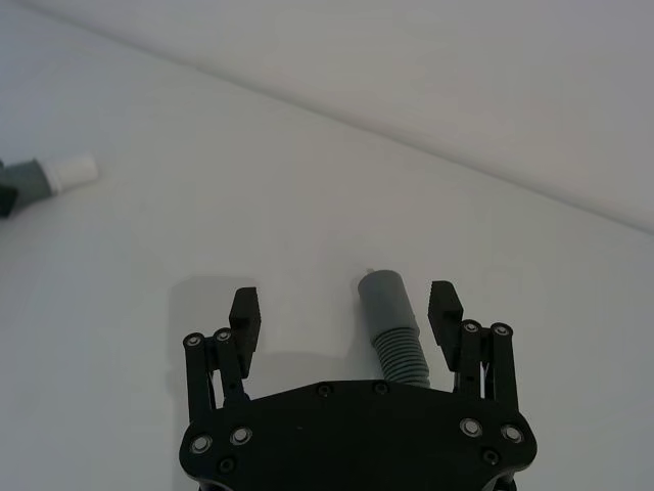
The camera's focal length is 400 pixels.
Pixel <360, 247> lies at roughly 26.9 centimeters from the camera.
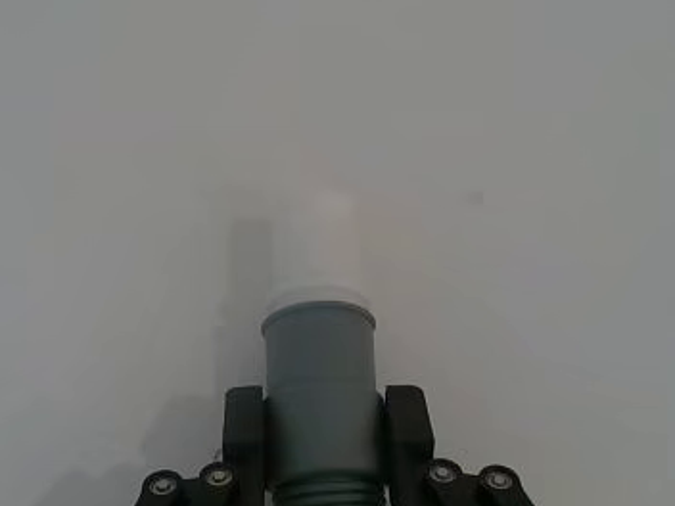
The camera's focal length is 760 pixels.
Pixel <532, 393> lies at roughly 18.5 centimeters from the camera.
